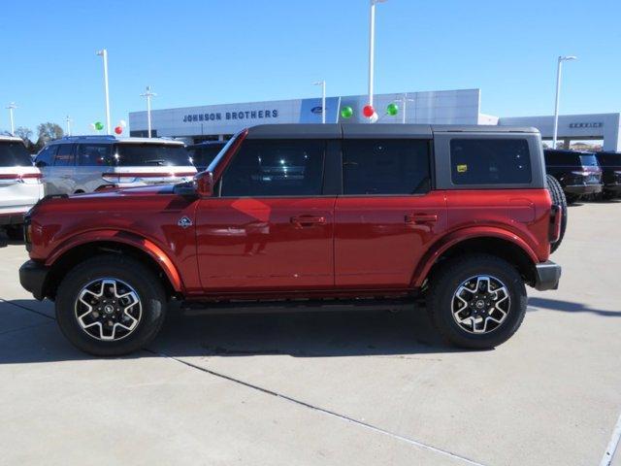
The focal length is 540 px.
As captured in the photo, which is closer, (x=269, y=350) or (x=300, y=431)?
(x=300, y=431)

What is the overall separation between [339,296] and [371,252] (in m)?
0.48

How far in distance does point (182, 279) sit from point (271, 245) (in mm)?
767

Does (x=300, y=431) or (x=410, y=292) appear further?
(x=410, y=292)

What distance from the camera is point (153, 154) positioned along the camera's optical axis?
10.7 metres

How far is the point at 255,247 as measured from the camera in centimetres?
425

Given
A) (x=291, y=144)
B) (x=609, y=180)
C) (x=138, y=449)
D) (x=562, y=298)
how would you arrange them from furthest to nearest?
(x=609, y=180)
(x=562, y=298)
(x=291, y=144)
(x=138, y=449)

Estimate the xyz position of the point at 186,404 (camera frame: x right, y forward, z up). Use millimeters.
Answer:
(-816, 3561, -1129)

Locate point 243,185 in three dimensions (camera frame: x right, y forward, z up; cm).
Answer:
(-54, 433, 38)

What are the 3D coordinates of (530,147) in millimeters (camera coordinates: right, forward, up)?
(1815, 4461, 709)

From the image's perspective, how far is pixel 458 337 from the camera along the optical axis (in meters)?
4.47

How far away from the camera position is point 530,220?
4.37 meters

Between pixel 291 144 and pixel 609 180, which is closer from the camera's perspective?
pixel 291 144

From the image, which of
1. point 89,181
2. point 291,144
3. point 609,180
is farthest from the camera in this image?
point 609,180

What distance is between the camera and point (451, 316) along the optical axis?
4434mm

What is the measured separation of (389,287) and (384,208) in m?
0.69

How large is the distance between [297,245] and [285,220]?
0.21 metres

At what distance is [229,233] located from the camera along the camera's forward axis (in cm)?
423

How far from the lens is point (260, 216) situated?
13.9 ft

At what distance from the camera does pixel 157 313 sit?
432 centimetres

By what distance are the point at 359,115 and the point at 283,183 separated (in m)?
46.0

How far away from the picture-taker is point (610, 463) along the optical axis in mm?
2893

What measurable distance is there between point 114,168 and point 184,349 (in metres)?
6.84
